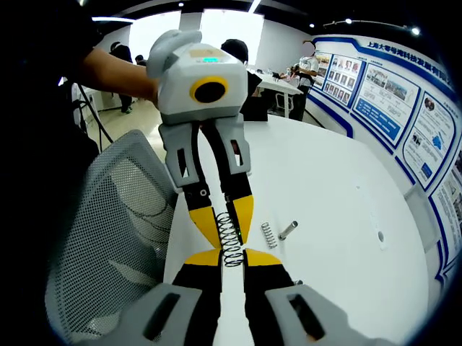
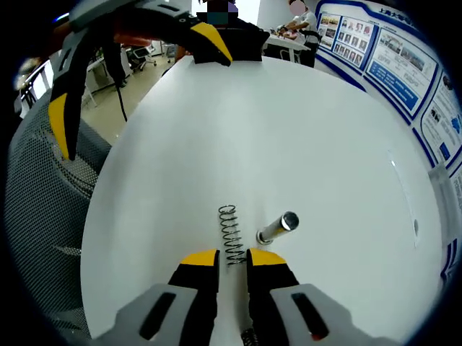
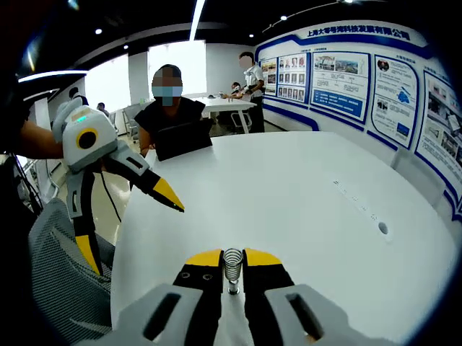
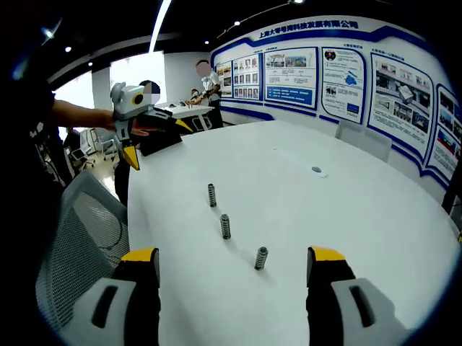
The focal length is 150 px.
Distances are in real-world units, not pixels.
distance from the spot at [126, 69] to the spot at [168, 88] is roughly 62.6 inches
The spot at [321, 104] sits 71.7 inches from the camera.
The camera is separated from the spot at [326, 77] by 59.8 inches.
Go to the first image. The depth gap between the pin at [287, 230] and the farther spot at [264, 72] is 108.2 inches.
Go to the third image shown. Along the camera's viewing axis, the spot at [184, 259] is 8.6 inches out.
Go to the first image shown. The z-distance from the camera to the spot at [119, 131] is 72.9 inches.
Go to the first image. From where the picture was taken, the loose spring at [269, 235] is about 10.8 inches away.
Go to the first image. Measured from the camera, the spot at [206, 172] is 14.8 inches away.
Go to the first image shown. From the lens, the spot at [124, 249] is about 7.1 inches away.
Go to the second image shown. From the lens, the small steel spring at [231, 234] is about 5.1 inches away.
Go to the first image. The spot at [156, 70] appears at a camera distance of 3.4 inches.
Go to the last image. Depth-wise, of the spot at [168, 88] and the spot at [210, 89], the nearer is the spot at [210, 89].
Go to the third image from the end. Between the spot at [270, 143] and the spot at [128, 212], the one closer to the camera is the spot at [128, 212].
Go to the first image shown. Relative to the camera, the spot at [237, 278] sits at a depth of 8.4 inches.
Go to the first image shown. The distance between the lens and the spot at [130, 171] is 8.7 inches.
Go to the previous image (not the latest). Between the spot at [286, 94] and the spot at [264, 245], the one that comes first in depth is the spot at [264, 245].
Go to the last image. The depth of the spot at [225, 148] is 25.9 inches.
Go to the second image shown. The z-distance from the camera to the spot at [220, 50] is 3.5 inches.
